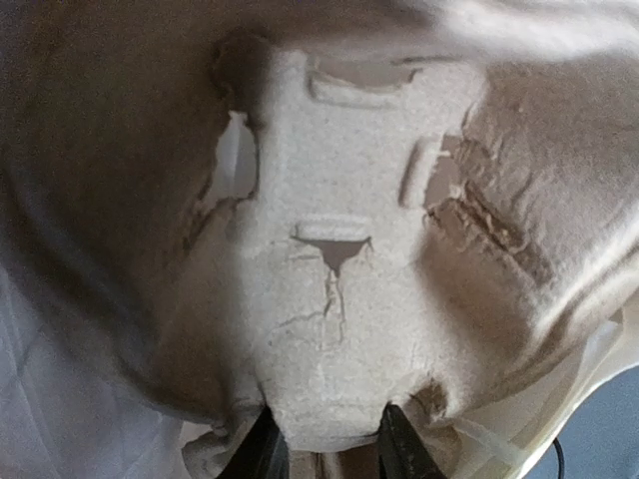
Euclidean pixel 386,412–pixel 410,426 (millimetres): 8
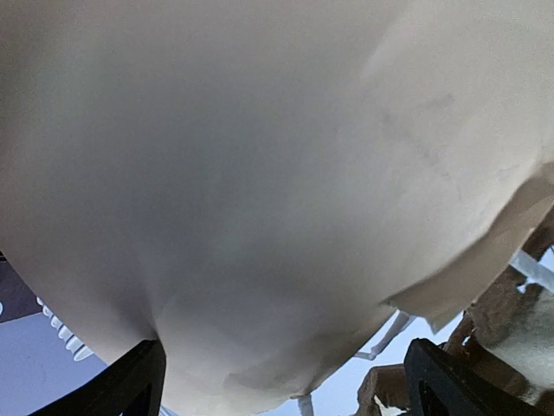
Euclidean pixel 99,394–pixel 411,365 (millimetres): 105
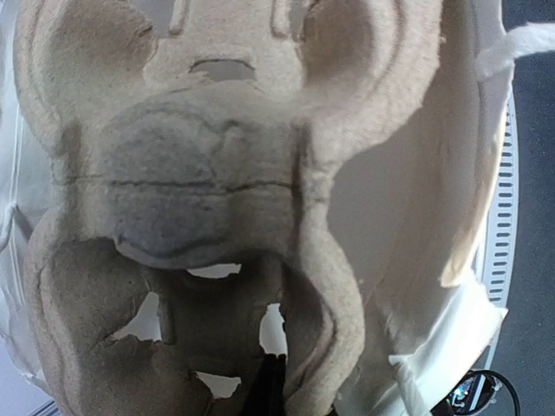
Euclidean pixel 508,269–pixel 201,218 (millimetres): 346
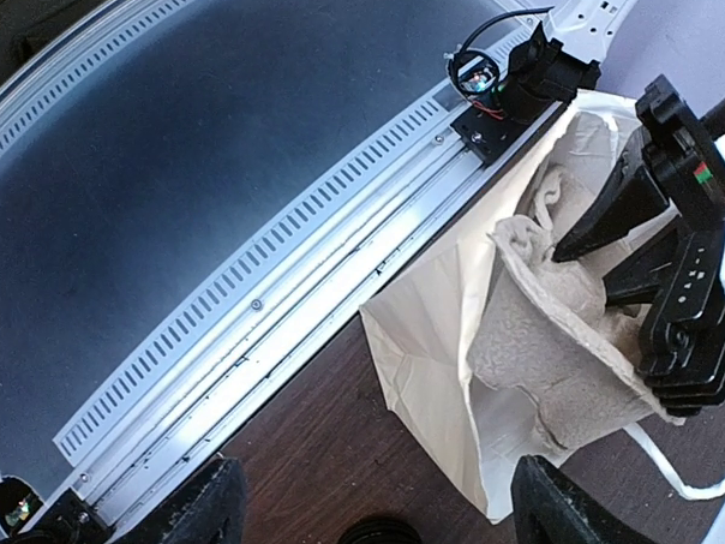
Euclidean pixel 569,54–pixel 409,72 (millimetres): 204
